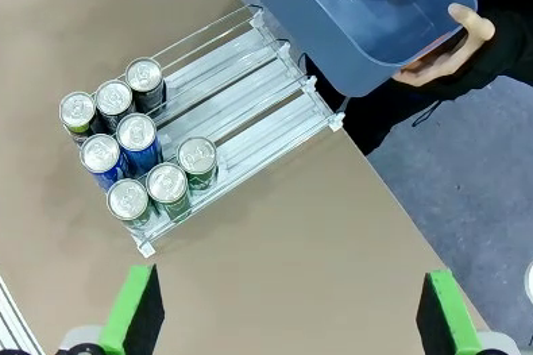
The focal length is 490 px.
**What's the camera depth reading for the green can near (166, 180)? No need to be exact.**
Approximately 23 inches.

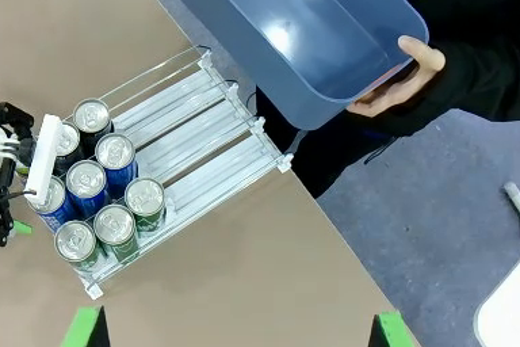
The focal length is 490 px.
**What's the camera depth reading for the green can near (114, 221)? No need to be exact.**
Approximately 23 inches.

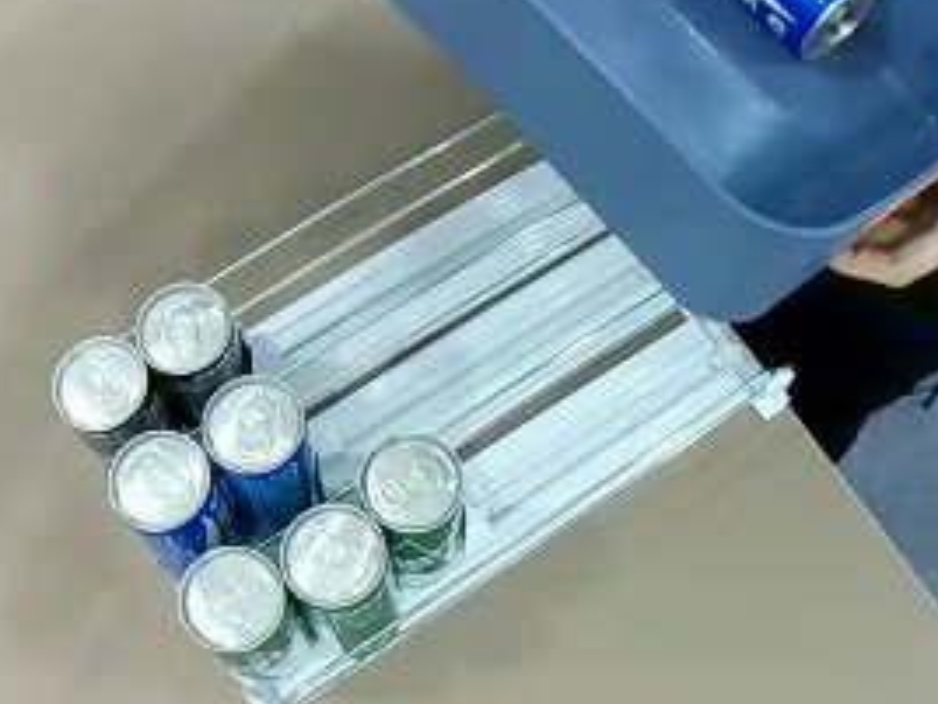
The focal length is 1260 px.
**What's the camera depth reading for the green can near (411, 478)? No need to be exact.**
Approximately 24 inches.

